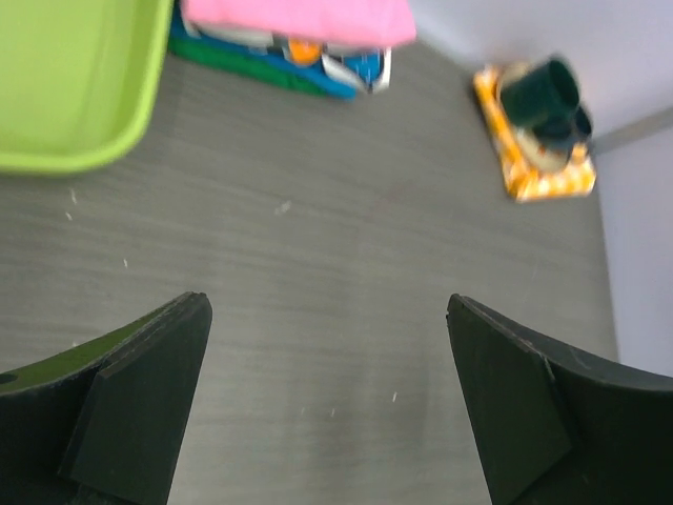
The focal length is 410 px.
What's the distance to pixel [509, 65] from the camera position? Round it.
About 0.69 m.
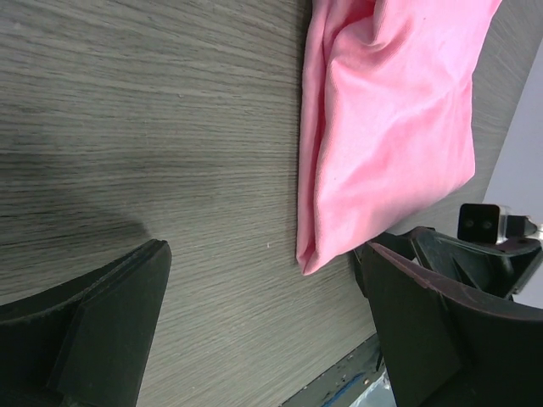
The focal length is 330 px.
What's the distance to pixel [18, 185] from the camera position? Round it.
About 0.11 m.
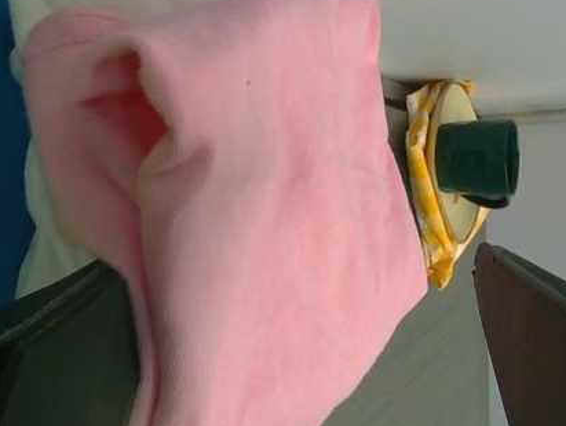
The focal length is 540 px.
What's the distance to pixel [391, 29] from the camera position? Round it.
About 0.40 m.
